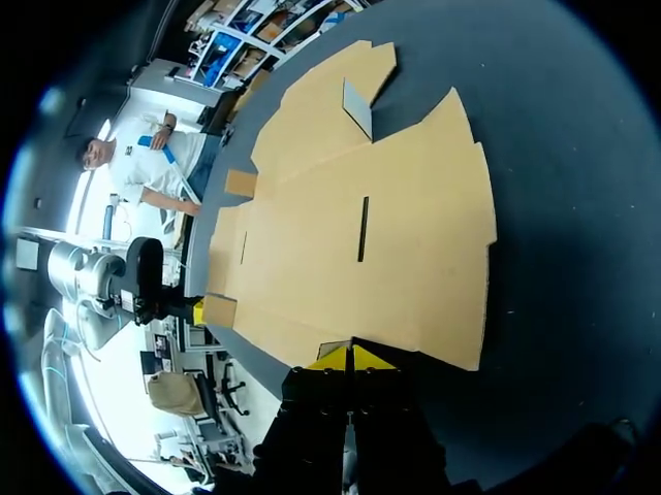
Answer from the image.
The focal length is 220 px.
Prompt: The spot at <373, 310> is it farther from camera than the spot at <222, 375>?
Response: no

Prompt: Is the spot at <351, 220> further away from the camera than the spot at <410, 266>?
Response: yes

Prompt: Quick check: how far is the spot at <410, 266> from the spot at <373, 310>?
Response: ~1.4 inches

Prompt: depth of the spot at <480, 307>
Response: ~3.3 inches

Prompt: Looking at this photo, what's the depth of the spot at <489, 387>?
Response: ~3.0 inches

Prompt: I want to know how far the spot at <466, 241> is from the camera.
Response: ~3.7 inches

